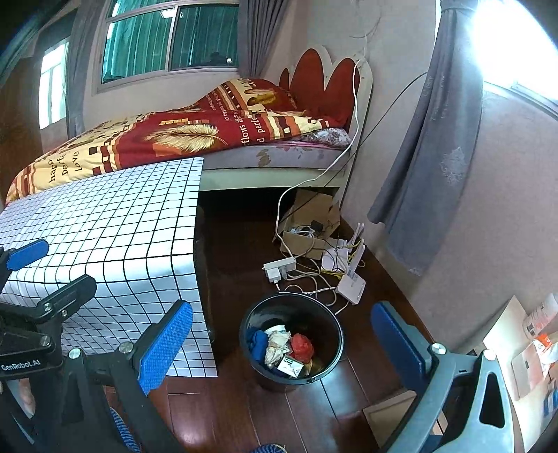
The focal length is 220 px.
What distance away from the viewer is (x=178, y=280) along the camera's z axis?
0.334 meters

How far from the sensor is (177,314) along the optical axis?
0.303 feet

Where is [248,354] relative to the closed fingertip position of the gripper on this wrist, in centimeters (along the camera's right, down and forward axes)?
(-6.9, 20.0, 26.5)

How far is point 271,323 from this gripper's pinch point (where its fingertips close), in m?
0.496

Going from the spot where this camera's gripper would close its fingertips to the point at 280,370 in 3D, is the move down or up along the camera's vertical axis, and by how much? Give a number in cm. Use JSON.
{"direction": "down", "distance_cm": 26.9}

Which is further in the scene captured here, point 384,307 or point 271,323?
point 271,323

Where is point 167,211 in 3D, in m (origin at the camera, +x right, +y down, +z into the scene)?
(-0.245, -0.061, 0.411)

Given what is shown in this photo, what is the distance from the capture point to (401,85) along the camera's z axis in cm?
60.0

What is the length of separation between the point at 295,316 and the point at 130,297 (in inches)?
16.78

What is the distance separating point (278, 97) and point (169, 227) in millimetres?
1415

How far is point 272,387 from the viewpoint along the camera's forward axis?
1.633 feet

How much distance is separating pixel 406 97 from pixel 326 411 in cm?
114.7

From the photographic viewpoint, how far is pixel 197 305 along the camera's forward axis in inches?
15.24

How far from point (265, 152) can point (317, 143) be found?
0.245 m

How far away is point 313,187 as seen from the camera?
1.104 m

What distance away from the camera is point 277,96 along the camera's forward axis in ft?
4.327

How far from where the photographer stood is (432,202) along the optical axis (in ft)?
1.506

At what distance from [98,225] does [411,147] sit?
2.820 ft

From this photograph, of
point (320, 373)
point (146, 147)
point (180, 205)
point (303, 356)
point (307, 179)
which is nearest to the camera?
point (320, 373)

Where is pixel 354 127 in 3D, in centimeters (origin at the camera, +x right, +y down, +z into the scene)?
(35.2, -54.0, 88.3)

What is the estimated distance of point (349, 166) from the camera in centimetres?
100.5

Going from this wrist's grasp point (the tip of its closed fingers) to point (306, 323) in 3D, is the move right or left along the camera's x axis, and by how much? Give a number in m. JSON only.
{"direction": "right", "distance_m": 0.069}

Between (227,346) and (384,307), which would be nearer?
(384,307)

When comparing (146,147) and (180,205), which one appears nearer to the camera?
(180,205)

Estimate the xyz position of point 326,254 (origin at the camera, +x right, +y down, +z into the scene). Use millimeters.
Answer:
(210, 68, 987)

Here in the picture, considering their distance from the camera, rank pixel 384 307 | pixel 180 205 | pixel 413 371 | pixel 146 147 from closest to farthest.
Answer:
1. pixel 413 371
2. pixel 384 307
3. pixel 180 205
4. pixel 146 147

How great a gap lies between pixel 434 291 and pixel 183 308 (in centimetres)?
82.2
